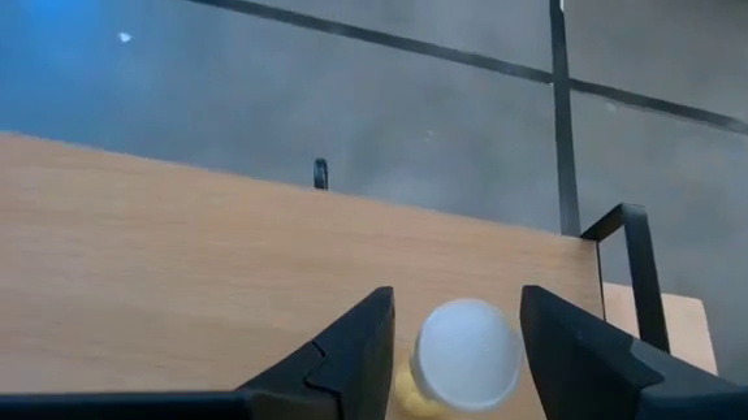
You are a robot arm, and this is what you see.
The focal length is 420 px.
How far does the camera sit from the yellow medicine bottle (cm)?
Answer: 10.0 cm
I'm curious how wide the white cap is. In cm, please.
Answer: 2.5 cm
